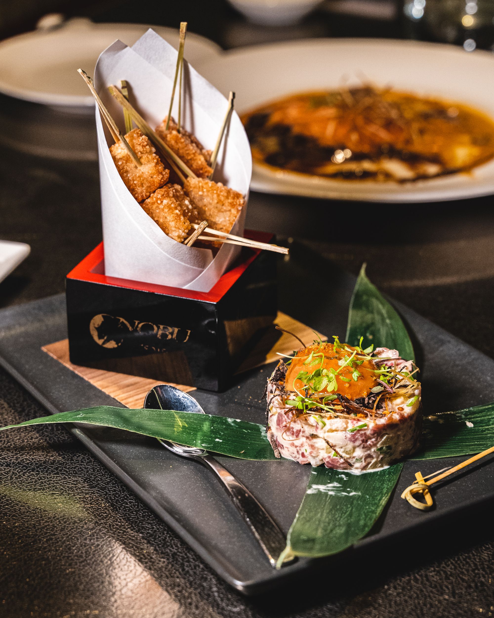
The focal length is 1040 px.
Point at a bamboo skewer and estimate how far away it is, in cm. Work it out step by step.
Location: (178, 67)
Edges: (167, 129), (184, 21)
Size in pixels = √((184 - 167)² + (129 - 21)²) = 109 px
Actual size ≈ 6.1 cm
Distance from the camera = focal length · actual size / size in pixels = 1040 · 6.1 / 109 = 58.2 cm
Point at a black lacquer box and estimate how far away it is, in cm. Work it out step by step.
Location: (172, 320)
Edges: (68, 328), (275, 311)
Size in pixels = √((275 - 68)² + (328 - 311)²) = 208 px
Actual size ≈ 11.6 cm
Distance from the camera = focal length · actual size / size in pixels = 1040 · 11.6 / 208 = 58.0 cm
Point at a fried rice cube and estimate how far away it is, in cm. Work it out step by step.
Location: (142, 173)
Edges: (126, 135), (151, 193)
Size in pixels = √((151 - 126)² + (193 - 135)²) = 63 px
Actual size ≈ 3.4 cm
Distance from the camera = focal length · actual size / size in pixels = 1040 · 3.4 / 63 = 56.1 cm
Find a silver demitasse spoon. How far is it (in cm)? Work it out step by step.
Location: (226, 478)
Edges: (155, 387), (281, 552)
Size in pixels = √((281 - 155)² + (552 - 387)²) = 208 px
Actual size ≈ 10.0 cm
Distance from the camera = focal length · actual size / size in pixels = 1040 · 10.0 / 208 = 50.0 cm
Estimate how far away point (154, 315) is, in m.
0.568
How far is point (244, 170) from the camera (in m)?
0.596
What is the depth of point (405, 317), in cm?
64.1
